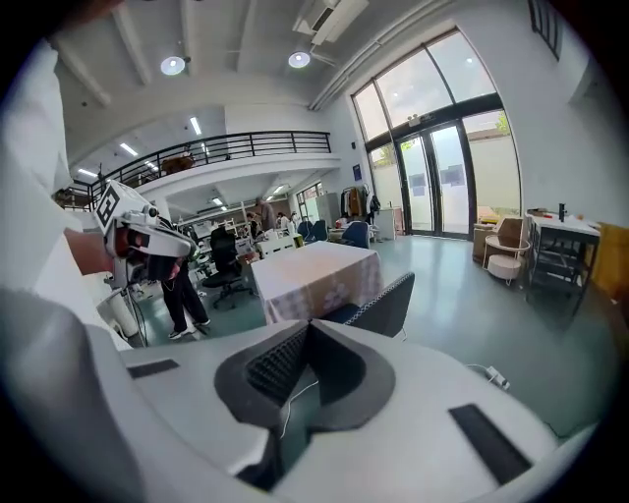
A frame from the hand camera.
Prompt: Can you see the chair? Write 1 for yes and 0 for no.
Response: 1

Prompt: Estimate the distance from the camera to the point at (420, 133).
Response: 2.39 metres

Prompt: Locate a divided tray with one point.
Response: not found

